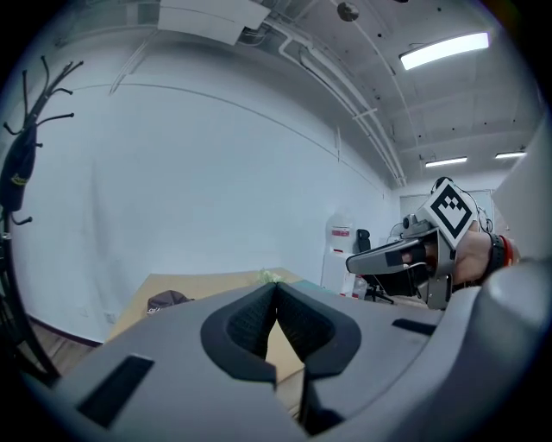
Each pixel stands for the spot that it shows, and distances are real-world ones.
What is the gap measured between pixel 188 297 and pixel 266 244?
767 mm

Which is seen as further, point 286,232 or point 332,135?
point 332,135

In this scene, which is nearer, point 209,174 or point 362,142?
point 209,174

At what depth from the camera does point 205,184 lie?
0.917 metres

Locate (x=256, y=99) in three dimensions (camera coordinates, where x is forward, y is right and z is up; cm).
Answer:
(117.3, -24.0, 137.1)

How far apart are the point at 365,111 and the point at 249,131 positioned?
2030mm

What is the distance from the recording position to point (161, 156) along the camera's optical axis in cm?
72.6

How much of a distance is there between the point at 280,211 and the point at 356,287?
1.709m

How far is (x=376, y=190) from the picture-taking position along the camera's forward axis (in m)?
2.975

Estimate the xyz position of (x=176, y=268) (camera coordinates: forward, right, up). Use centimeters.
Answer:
(77.4, -73.3, -36.0)

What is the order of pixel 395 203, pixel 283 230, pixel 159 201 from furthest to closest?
pixel 395 203, pixel 283 230, pixel 159 201

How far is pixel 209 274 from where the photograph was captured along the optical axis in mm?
864

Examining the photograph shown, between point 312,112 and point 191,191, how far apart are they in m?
2.086

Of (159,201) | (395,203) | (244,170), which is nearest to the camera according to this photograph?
(159,201)

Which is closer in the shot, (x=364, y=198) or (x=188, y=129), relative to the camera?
(x=188, y=129)

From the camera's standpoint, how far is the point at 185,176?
83.1 centimetres

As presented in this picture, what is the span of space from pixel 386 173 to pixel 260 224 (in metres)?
5.337

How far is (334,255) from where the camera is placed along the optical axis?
5.021 ft

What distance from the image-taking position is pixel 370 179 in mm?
2760

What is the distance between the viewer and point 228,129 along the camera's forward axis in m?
1.016

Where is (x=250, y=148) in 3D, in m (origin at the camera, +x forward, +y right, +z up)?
(1.133, -0.255, 0.666)

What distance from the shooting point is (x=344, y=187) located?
2004mm

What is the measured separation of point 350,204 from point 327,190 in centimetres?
69.7
